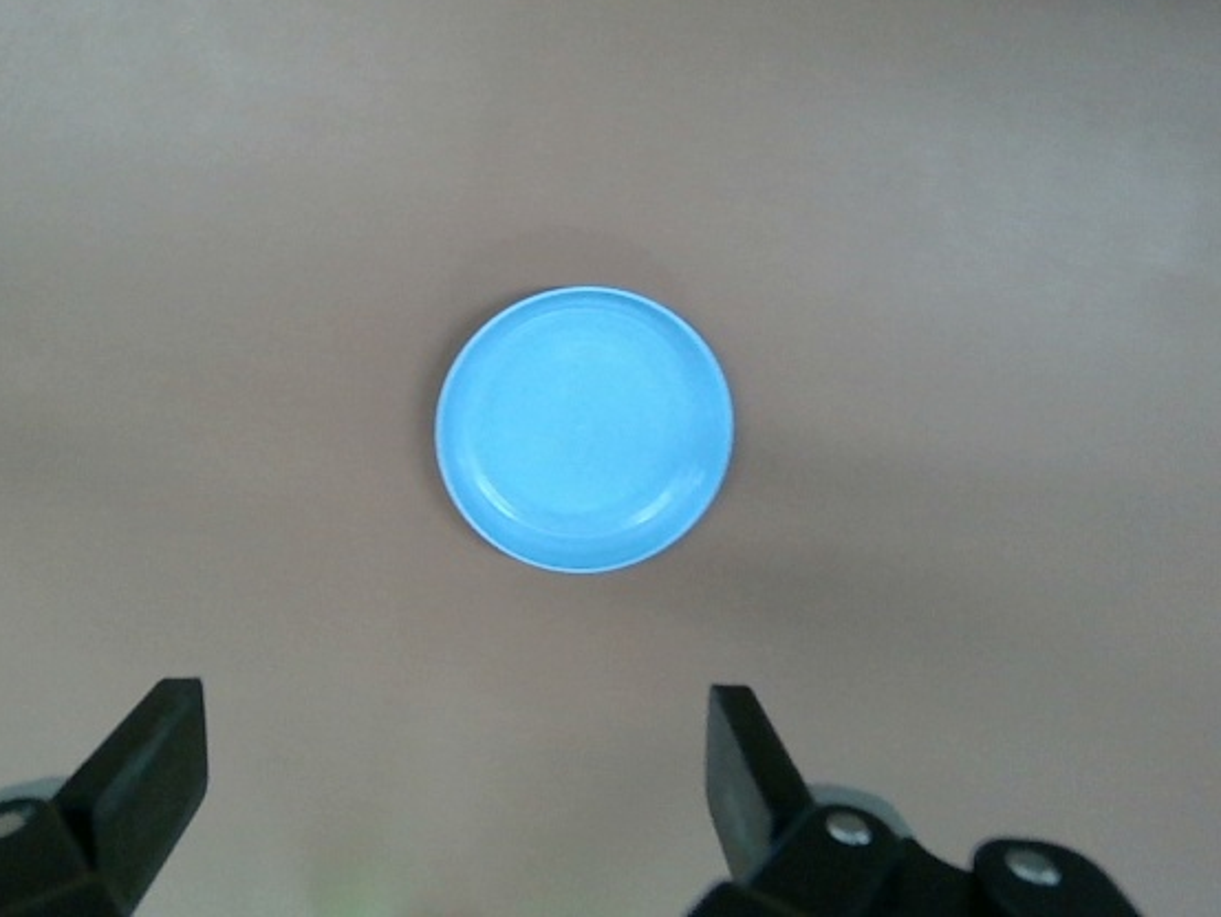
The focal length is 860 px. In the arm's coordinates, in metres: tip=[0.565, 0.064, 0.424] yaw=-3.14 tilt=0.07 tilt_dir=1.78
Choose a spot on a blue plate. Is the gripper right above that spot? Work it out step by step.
Blue plate: at (587, 400)
Going straight down, the gripper lands at: (489, 365)
Gap right in the image ≈ 0.066 m
Gap up in the image ≈ -0.025 m
Image right, in the arm's axes = (cos(yaw), sin(yaw)) = (cos(-3.14), sin(-3.14)) = (-1.000, -0.002)
Image up, in the arm's axes = (-sin(yaw), cos(yaw)) = (0.002, -1.000)
Move = gap right × image right + gap up × image up = 0.066 × (-1.000, -0.002) + (-0.025) × (0.002, -1.000) = (-0.066, 0.025) m
Goal = tip + move = (0.565, 0.064) + (-0.066, 0.025) = (0.499, 0.089) m
Distance to move = √((-0.066)² + 0.025²) = 0.071 m
Lined up (within 0.02 m)? 0.071 ≥ 0.02, so no
